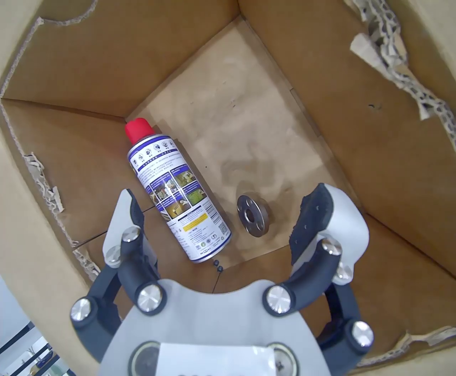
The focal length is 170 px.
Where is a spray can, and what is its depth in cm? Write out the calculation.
Pixel: (160, 167)
Edges: (130, 121), (215, 254)
Size in the image = √((215 − 130)² + (254 − 121)²) = 158 px
Actual size ≈ 19.4 cm
Depth = focal length × actual size ÷ size in the image = 170 × 19.4 ÷ 158 = 20.9 cm
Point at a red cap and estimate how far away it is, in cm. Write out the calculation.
Pixel: (138, 128)
Edges: (126, 135), (149, 124)
Size in the image = √((149 − 126)² + (135 − 124)²) = 25 px
Actual size ≈ 3.1 cm
Depth = focal length × actual size ÷ size in the image = 170 × 3.1 ÷ 25 = 21.1 cm
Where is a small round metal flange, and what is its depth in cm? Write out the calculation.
Pixel: (252, 213)
Edges: (243, 195), (263, 234)
Size in the image = √((263 − 243)² + (234 − 195)²) = 44 px
Actual size ≈ 5.3 cm
Depth = focal length × actual size ÷ size in the image = 170 × 5.3 ÷ 44 = 20.5 cm
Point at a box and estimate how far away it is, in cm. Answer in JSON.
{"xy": [262, 92], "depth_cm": 21.0}
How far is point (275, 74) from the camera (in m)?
0.202
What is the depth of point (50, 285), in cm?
13.3
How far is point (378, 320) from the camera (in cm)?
9.8
